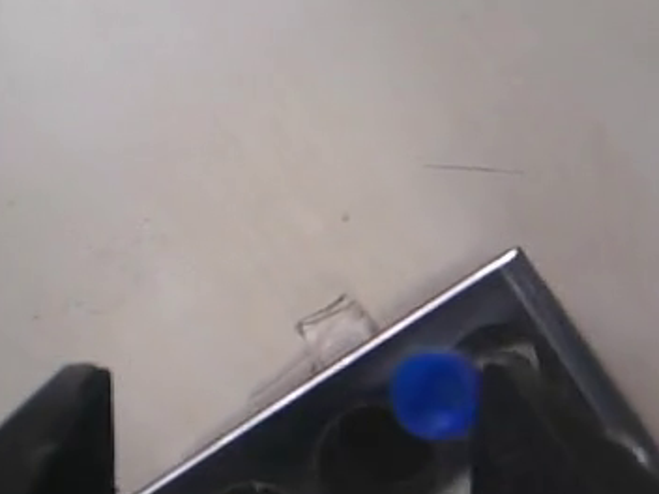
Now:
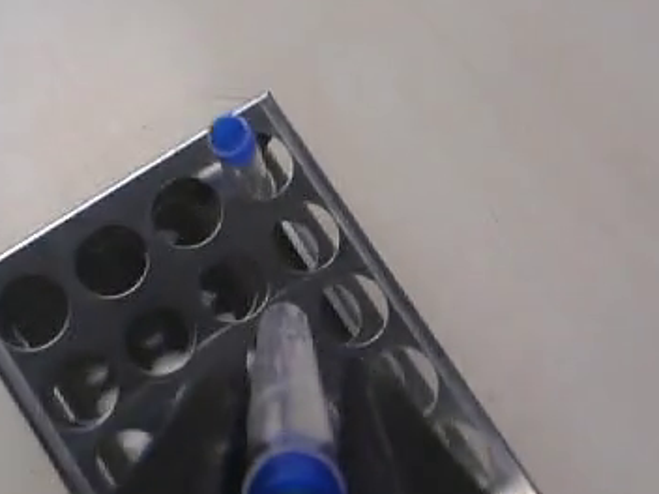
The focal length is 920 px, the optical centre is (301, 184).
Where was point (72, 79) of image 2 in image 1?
[247, 155]
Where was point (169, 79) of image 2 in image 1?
[381, 149]
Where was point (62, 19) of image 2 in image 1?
[234, 69]
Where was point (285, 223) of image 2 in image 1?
hidden
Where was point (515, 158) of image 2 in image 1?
out of view
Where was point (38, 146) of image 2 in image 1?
[203, 253]
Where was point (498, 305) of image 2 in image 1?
out of view
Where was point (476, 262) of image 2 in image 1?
out of view
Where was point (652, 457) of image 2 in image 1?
out of view
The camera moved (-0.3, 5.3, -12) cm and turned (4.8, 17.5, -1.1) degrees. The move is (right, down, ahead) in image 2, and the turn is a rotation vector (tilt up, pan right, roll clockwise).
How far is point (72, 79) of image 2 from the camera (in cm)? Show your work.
In image 1: (247, 155)
Lens distortion: small
With the camera's turn undone = (247, 155) rotated by (-4.8, -17.5, 1.1) degrees = (-50, 229)
Parallax in y = 229 − 79 = 150 px
Pixels from centre = 229 − 184 = 45 px
Depth = (focal length × move down − pixels from centre × move ahead) ÷ parallax = (920 × 5.3 − 45 × (-12)) ÷ 150 = (4876 − (-540)) ÷ 150 = 5416 ÷ 150 = 36.1 cm
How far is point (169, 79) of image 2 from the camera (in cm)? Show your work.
In image 1: (381, 149)
Lens distortion: small
With the camera's turn undone = (381, 149) rotated by (-4.8, -17.5, 1.1) degrees = (96, 226)
Parallax in y = 226 − 79 = 147 px
Pixels from centre = 226 − 184 = 42 px
Depth = (focal length × move down − pixels from centre × move ahead) ÷ parallax = (920 × 5.3 − 42 × (-12)) ÷ 147 = (4876 − (-504)) ÷ 147 = 5380 ÷ 147 = 36.6 cm
